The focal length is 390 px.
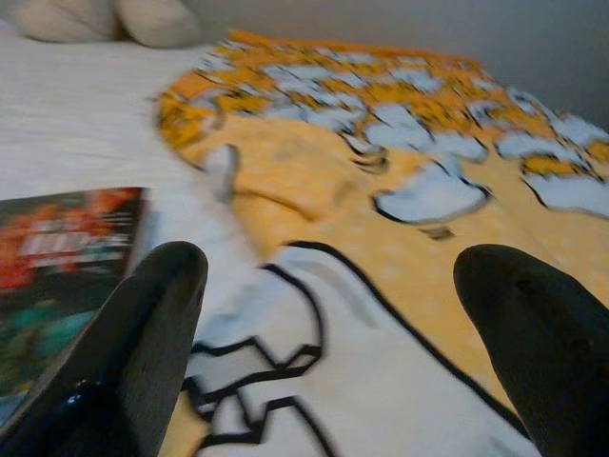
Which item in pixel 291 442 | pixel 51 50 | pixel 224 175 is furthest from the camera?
pixel 51 50

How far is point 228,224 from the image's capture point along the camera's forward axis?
36.7 cm

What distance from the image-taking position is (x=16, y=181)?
417 mm

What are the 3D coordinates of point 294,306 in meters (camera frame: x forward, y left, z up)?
(0.229, 0.006, -0.048)

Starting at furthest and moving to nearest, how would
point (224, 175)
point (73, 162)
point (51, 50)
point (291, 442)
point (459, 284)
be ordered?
point (51, 50) → point (73, 162) → point (224, 175) → point (291, 442) → point (459, 284)

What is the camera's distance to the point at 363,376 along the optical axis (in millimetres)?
187

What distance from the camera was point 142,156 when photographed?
48.4cm

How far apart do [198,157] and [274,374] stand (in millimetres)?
320

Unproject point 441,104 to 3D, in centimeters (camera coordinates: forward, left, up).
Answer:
(73.5, -26.2, 23.2)

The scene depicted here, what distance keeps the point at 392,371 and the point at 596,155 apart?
561 millimetres

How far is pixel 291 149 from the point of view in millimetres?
402

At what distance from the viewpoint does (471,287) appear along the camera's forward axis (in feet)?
0.317

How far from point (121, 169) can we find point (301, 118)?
0.933ft

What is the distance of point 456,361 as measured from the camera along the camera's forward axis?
0.190 metres

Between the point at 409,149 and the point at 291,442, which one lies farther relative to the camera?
the point at 409,149

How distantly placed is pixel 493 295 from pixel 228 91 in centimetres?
68.5

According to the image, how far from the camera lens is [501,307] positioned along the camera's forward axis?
83 mm

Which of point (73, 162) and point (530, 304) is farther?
point (73, 162)

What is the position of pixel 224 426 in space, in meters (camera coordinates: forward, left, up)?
(0.188, 0.039, -0.097)

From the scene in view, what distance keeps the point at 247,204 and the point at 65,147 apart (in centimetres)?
30.9

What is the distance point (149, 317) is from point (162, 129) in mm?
518

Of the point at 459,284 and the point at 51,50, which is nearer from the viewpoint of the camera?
the point at 459,284

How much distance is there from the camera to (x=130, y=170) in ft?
1.479
